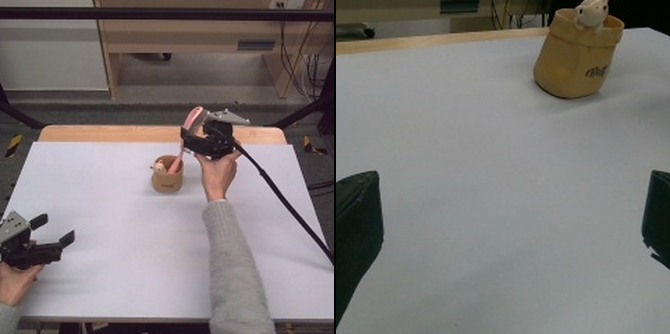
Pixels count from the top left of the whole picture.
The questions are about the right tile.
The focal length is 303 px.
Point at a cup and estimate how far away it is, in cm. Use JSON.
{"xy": [575, 63], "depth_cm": 31.0}
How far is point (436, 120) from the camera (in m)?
0.276
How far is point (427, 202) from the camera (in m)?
0.201
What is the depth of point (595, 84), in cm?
33.4
